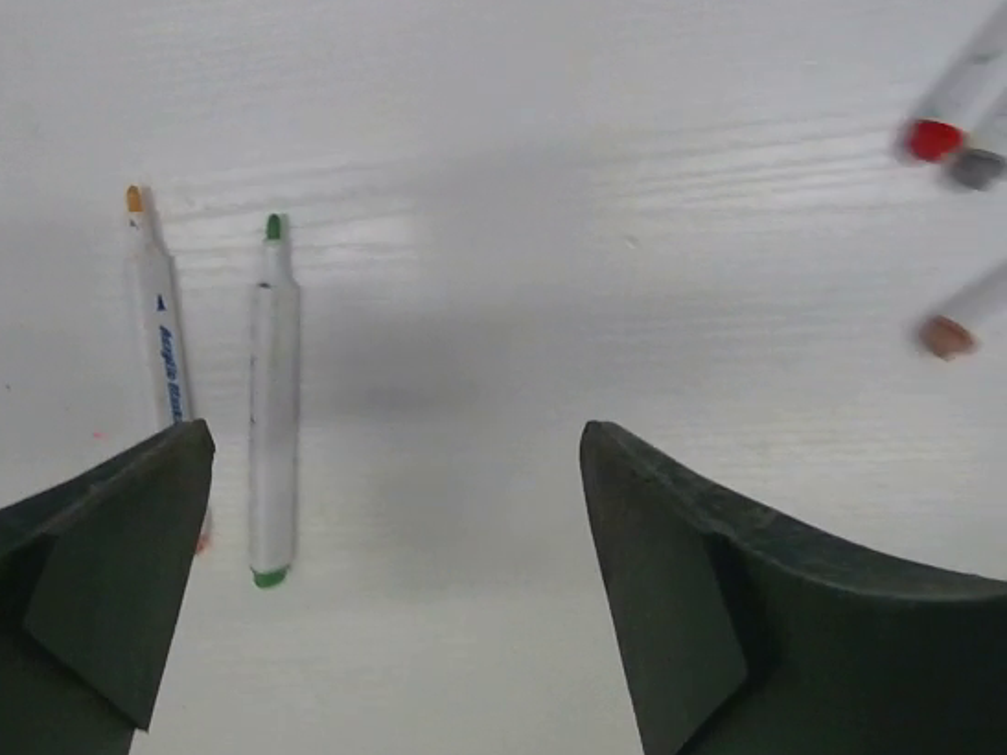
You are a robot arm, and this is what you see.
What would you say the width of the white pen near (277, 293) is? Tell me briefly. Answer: Close to 14mm.
